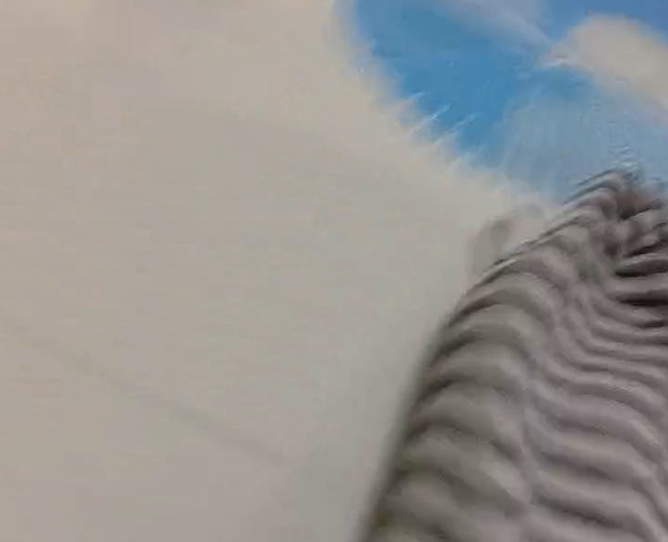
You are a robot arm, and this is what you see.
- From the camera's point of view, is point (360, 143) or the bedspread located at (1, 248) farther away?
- Point (360, 143).
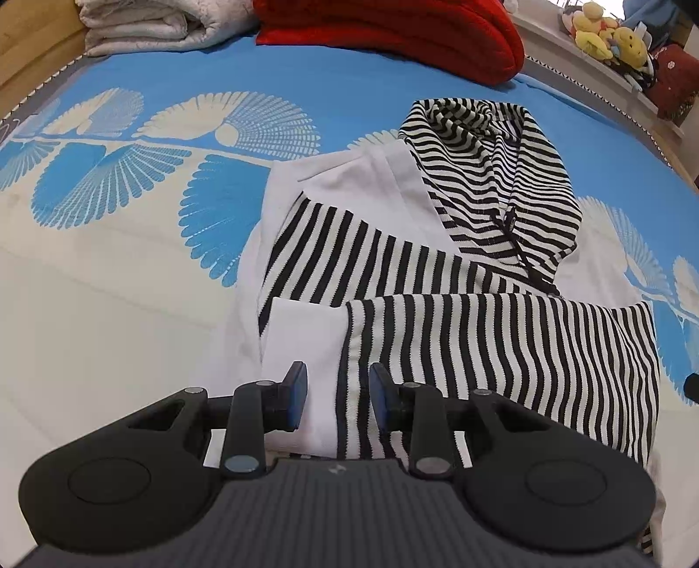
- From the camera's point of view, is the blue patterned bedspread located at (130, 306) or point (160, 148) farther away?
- Point (160, 148).
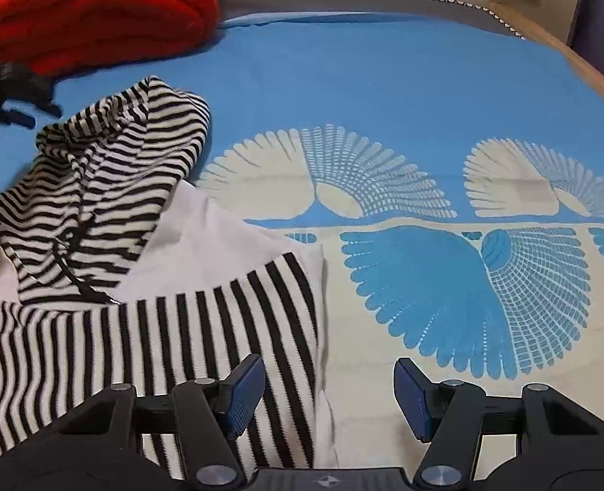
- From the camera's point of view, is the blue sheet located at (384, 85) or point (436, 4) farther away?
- Point (436, 4).
